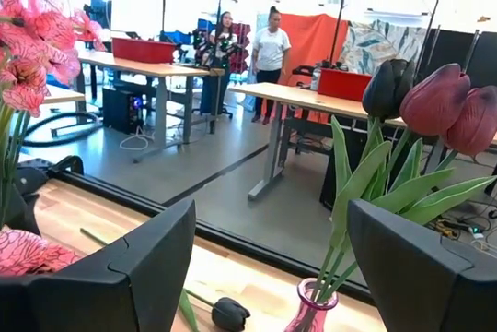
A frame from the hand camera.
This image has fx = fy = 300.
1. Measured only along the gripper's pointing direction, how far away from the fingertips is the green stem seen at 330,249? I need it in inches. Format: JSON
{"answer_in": 4.8}
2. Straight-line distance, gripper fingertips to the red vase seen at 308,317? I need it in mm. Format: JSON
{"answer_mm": 184}
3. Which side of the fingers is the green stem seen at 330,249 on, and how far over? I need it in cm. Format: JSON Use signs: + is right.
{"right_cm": 6.0}
